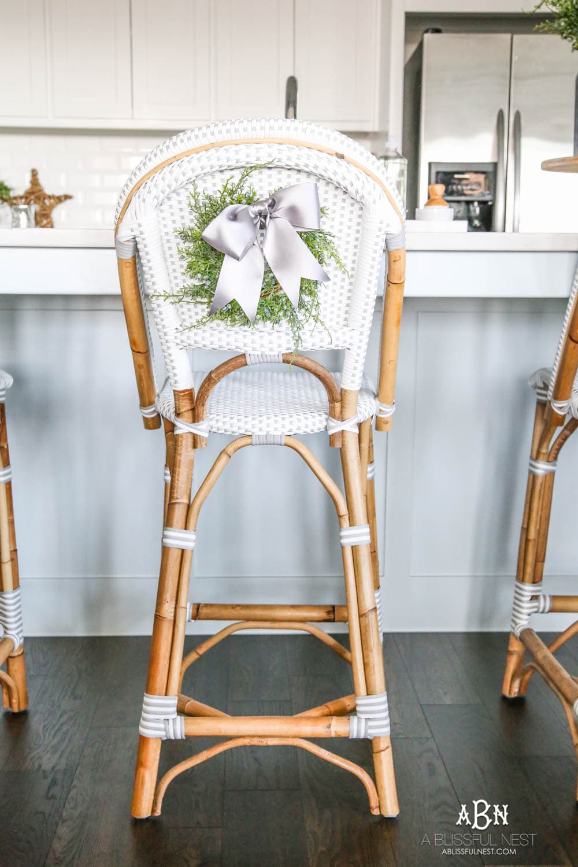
At what distance from the camera does the gray ribbon bow appear?
A) 3.01 metres
B) 1.98 metres
B) 1.98 metres

At what distance from the camera does the clear glass bottle appear?
A) 3.12 metres
B) 1.66 metres
A) 3.12 metres

At what distance from the camera does the green mini wreath appear?
A) 2.06 metres
B) 0.94 metres
A) 2.06 metres

Before I do anything, I need to know how wide the gray ribbon bow is.
A) 0.19 metres
B) 0.28 metres
A) 0.19 metres

i wonder if the green mini wreath is wider than 0.6 metres
A) Yes
B) No
B) No

